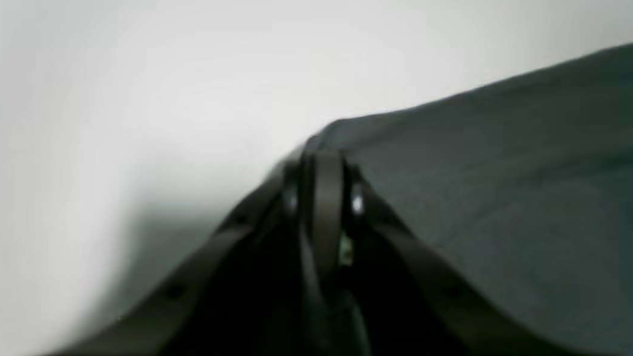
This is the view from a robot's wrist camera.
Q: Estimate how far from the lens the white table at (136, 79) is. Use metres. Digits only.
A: 0.159
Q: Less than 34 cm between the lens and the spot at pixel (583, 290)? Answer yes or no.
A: Yes.
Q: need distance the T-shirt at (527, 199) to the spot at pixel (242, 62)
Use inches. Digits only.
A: 6.4
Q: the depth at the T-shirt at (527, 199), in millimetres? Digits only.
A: 165
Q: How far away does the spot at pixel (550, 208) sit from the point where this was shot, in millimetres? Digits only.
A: 167
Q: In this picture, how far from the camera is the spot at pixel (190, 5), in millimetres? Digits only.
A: 169
